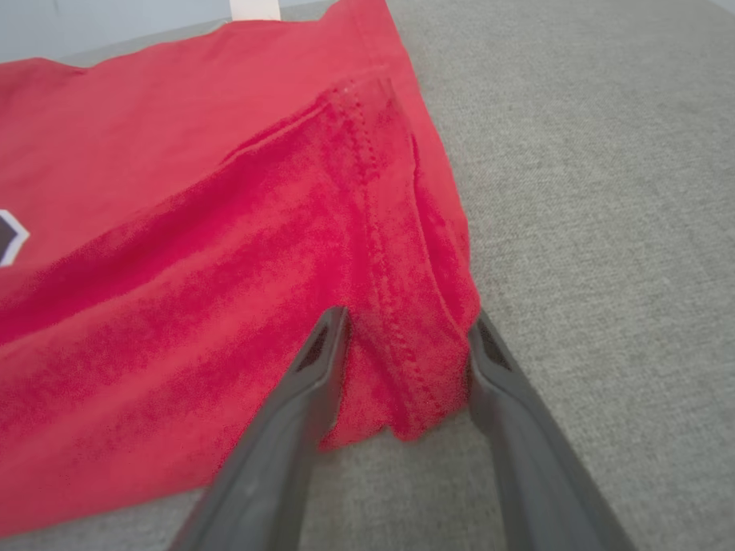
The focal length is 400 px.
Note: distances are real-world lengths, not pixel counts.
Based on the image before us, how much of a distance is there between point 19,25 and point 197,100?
1.257 ft

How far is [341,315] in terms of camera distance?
0.10m

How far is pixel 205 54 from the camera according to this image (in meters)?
0.21

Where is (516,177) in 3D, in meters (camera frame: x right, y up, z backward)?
(0.049, 0.032, -0.124)

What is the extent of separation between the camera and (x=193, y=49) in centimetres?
21.9

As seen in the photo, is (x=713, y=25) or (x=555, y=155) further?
(x=713, y=25)

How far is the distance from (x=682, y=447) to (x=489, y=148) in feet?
0.34

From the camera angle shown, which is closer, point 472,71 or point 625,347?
point 625,347

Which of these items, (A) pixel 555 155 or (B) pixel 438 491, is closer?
(B) pixel 438 491

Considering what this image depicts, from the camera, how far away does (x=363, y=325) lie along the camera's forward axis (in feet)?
0.33

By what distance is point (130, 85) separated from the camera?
0.20 meters

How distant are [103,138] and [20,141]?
0.04m

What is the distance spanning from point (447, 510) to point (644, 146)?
0.13 m

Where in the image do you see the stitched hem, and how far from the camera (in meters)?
[400, 365], 0.089 meters

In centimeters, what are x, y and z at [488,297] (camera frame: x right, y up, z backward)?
(3.2, -0.6, -10.1)

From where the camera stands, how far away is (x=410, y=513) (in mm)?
76

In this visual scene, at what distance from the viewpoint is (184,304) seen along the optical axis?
0.371ft

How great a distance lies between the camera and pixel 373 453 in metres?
0.09
